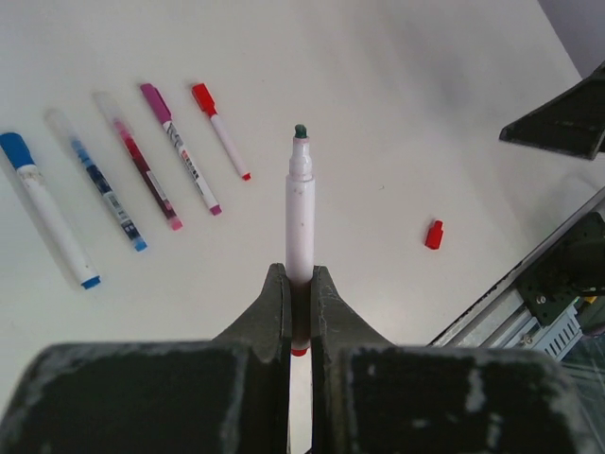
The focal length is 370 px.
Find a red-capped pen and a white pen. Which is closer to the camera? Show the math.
Red-capped pen: at (204, 99), depth ≈ 36.4 cm
White pen: at (299, 180), depth ≈ 10.7 cm
Depths: 10.7 < 36.4
Answer: white pen
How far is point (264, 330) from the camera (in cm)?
8.3
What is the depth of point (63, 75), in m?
0.332
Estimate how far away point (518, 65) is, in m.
0.546
